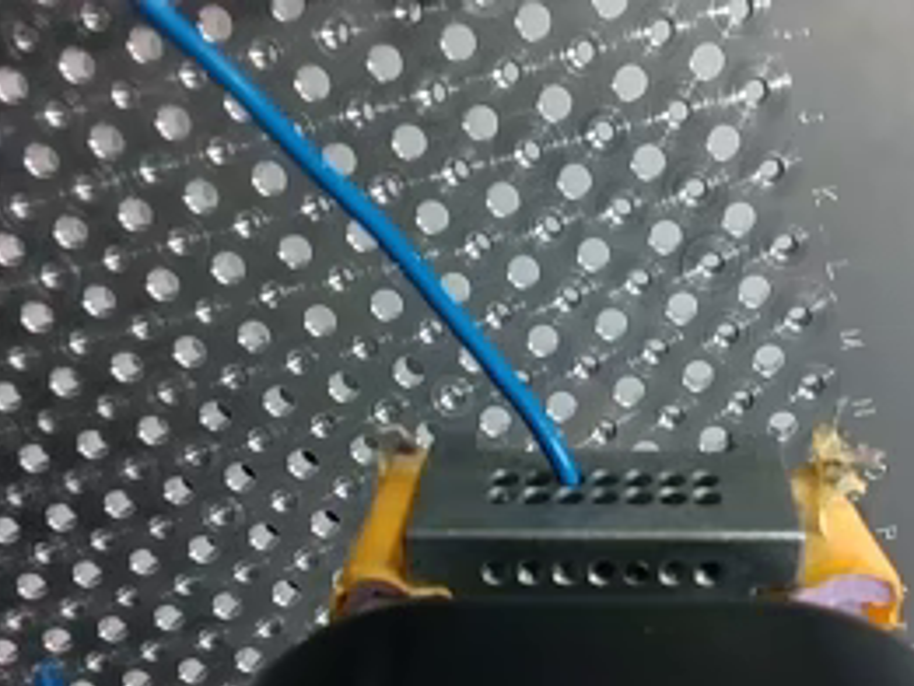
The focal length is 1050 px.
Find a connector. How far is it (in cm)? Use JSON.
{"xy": [590, 544], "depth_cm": 11.3}
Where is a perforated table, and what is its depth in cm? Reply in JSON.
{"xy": [71, 351], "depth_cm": 30.7}
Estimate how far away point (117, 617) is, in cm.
33.7
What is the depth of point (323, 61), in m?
0.274
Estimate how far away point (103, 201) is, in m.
0.291
